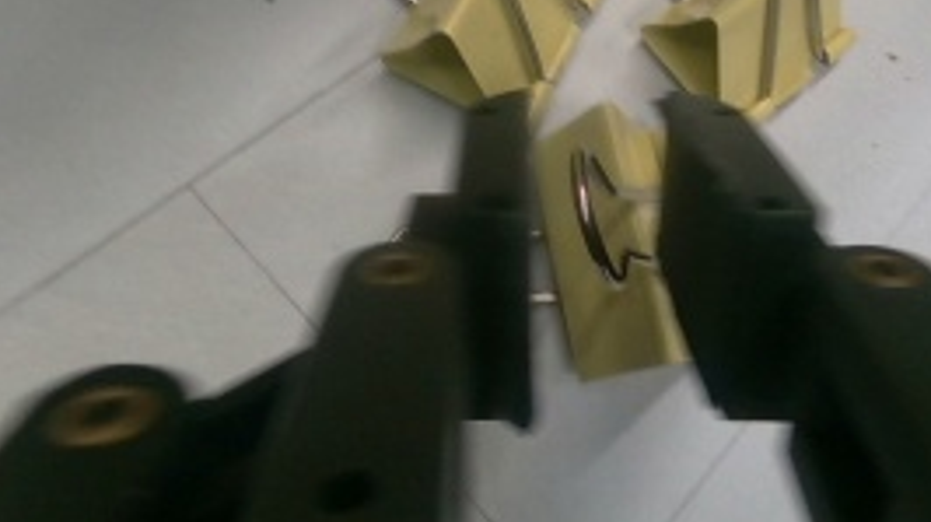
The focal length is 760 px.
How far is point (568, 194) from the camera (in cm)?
11.9
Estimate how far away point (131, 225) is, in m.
0.112
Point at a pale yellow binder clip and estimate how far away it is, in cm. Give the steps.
Location: (600, 162)
Edge pixels: (592, 111), (625, 368)
Span in pixels = sqrt((625 - 592)**2 + (368 - 111)**2) = 259 px
Physical span ~ 4.0 cm
Distance from the camera = focal length * physical span / span in pixels = 760 * 4.0 / 259 = 11.7 cm
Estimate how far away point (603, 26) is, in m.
0.149
